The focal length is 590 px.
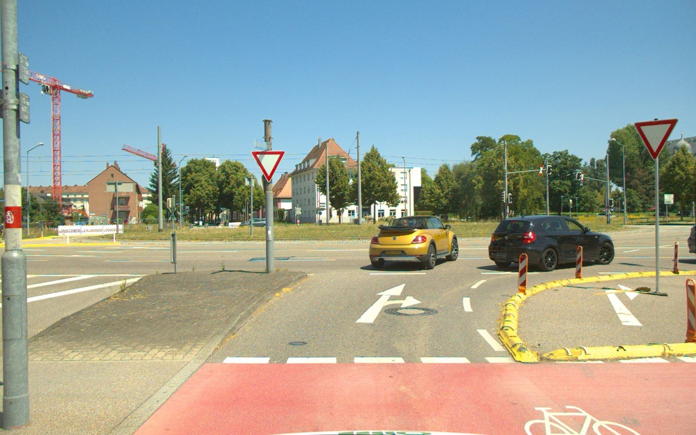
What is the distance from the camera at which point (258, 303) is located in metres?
9.46

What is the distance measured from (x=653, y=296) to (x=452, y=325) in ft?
15.5

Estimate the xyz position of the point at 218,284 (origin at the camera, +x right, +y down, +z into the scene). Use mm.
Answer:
(-2785, 1382, 12042)

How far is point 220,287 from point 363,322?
13.6 feet

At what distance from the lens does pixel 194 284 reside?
1214 cm

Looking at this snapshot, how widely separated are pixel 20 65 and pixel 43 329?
210 inches

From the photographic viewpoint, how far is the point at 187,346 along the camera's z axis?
265 inches

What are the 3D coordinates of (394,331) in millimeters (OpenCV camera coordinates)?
(531, 1467, 7659)

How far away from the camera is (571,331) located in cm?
761

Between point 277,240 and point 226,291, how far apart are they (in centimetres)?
1872

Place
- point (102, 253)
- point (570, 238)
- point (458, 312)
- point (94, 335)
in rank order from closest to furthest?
1. point (94, 335)
2. point (458, 312)
3. point (570, 238)
4. point (102, 253)

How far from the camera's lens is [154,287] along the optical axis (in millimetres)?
11781

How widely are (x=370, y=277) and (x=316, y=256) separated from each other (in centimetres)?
662

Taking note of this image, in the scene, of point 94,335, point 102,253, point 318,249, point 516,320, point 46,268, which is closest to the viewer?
point 94,335

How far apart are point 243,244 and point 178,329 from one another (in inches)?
827

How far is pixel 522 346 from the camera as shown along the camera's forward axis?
6.57 metres

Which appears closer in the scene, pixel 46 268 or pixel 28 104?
pixel 28 104

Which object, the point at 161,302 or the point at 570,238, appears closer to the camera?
the point at 161,302

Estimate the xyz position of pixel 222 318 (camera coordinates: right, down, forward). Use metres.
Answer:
(-1.79, 1.36, 8.01)

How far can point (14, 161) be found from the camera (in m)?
4.20

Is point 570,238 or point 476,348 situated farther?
point 570,238

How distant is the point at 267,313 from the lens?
905cm

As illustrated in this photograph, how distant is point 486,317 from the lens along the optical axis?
855cm
